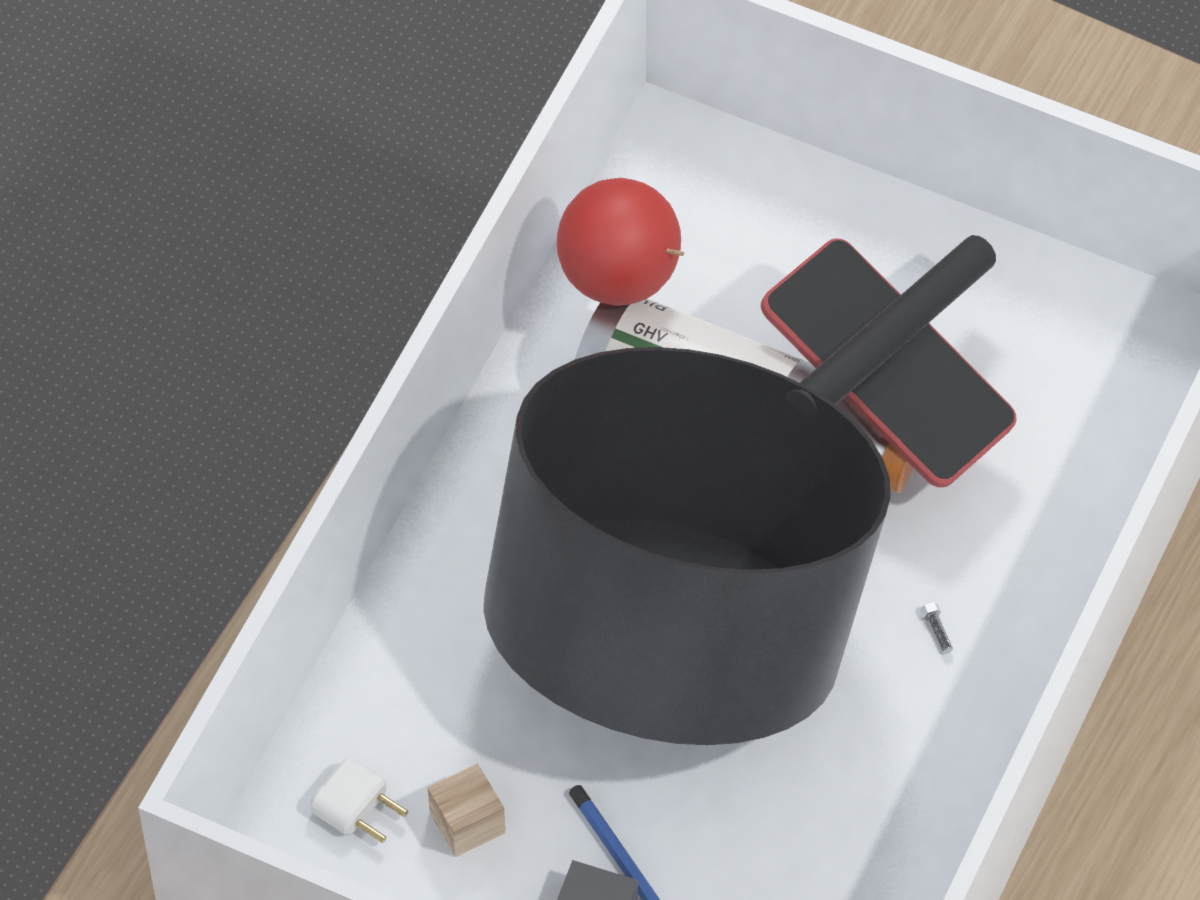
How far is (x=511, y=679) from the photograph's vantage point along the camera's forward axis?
271.7 cm

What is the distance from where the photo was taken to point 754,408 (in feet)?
8.887

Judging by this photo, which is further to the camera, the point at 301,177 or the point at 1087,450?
the point at 301,177

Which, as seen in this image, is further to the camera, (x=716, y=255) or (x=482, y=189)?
(x=482, y=189)

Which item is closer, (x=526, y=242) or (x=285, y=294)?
(x=526, y=242)

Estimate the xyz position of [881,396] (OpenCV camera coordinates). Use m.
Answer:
(0.153, -0.029, 2.732)

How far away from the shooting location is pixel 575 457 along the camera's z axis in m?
2.711

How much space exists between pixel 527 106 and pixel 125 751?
651 mm

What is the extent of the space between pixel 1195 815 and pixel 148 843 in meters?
0.558

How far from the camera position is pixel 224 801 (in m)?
2.658

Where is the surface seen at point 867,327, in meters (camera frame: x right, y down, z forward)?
(0.146, -0.067, 2.732)

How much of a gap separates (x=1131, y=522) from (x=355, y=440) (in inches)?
16.21

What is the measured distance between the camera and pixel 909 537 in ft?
9.057

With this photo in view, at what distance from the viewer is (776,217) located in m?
2.869

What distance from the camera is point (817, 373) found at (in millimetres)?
2700

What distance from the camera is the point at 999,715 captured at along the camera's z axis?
8.869 feet

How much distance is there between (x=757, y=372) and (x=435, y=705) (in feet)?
0.821

